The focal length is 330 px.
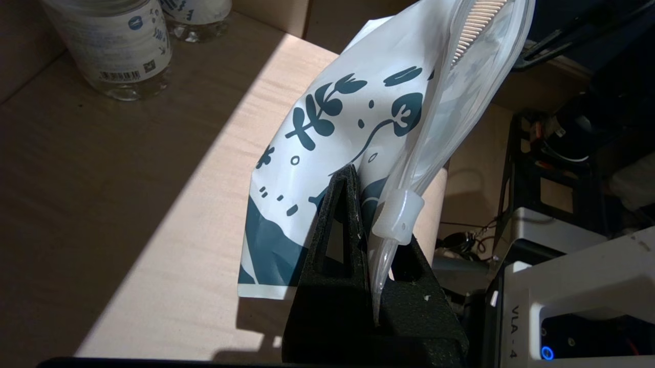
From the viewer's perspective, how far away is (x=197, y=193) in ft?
0.806

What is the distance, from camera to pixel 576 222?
49.5 cm

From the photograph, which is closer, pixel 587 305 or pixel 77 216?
pixel 77 216

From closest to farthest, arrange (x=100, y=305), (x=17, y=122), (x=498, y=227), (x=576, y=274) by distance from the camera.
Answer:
1. (x=100, y=305)
2. (x=17, y=122)
3. (x=576, y=274)
4. (x=498, y=227)

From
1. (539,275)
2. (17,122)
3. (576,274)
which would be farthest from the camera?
(539,275)

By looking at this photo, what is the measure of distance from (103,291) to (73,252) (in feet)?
0.108

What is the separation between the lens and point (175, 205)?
9.38 inches

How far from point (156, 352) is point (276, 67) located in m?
0.251

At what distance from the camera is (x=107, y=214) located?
0.225 m

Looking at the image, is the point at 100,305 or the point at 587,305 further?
the point at 587,305

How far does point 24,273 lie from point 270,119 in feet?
0.641

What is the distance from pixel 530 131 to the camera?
564mm

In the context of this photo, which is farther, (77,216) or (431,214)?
(431,214)

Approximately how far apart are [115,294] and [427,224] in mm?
227

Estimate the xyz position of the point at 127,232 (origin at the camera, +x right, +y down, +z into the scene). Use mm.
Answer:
(-135, 29, 223)

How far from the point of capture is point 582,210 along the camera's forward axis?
50.8 centimetres

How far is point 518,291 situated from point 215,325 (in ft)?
1.217

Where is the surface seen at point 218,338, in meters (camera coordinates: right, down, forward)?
(-0.068, 0.092, 0.206)

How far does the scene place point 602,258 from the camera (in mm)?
311

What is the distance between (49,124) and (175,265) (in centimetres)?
14.6

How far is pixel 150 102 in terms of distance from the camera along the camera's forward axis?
0.890 feet

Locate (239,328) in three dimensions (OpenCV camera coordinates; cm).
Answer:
(-5.6, 8.9, 21.2)

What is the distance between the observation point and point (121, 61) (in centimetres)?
22.9
